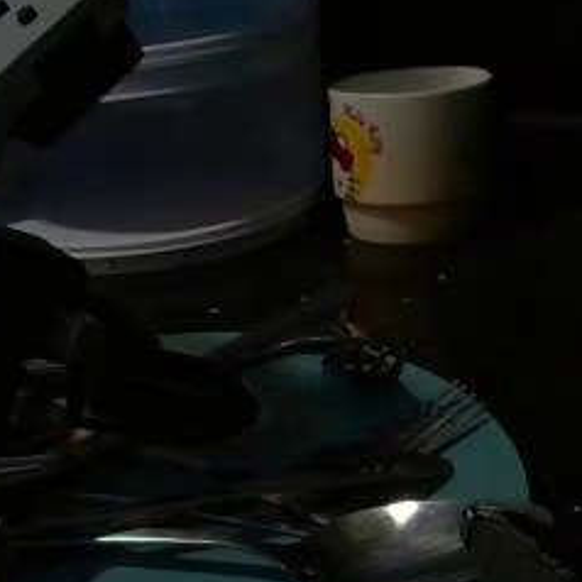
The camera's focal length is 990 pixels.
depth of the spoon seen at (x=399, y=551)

252 millimetres

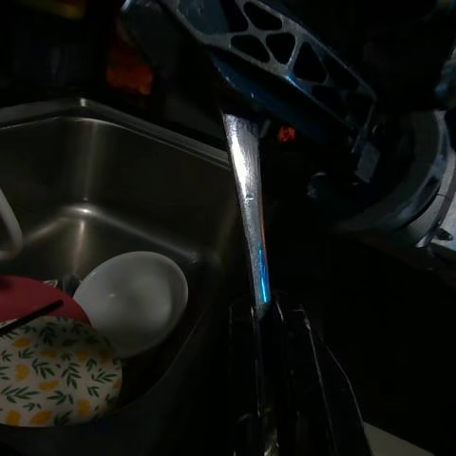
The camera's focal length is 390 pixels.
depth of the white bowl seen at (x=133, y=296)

546 millimetres

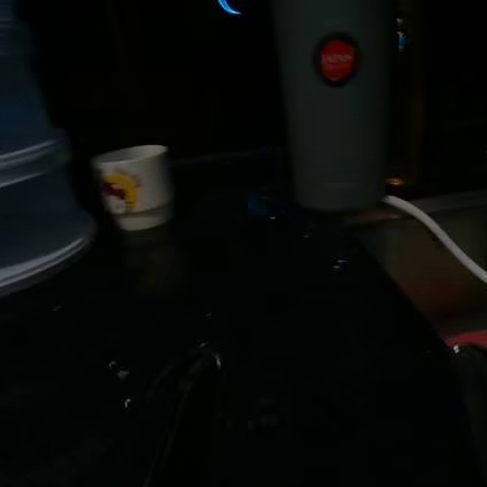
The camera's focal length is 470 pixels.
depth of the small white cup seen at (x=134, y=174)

502 millimetres

